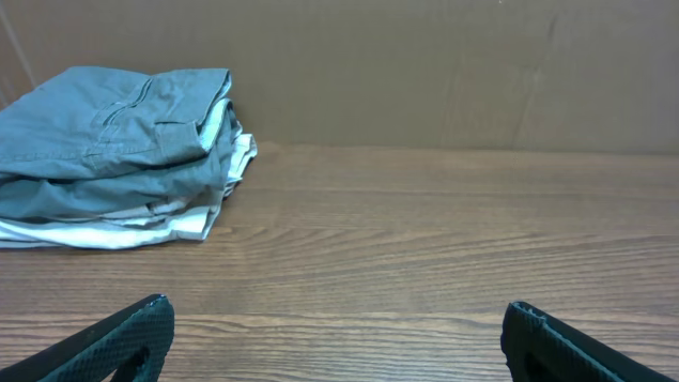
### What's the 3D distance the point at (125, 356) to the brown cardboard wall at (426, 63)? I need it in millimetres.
563 millimetres

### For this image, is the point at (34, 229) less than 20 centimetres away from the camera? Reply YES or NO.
NO

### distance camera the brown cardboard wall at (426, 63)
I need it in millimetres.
551 millimetres

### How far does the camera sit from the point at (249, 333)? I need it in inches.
10.9 inches

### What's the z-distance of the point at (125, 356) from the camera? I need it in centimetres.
7.6 centimetres

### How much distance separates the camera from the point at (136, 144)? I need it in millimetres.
348 millimetres

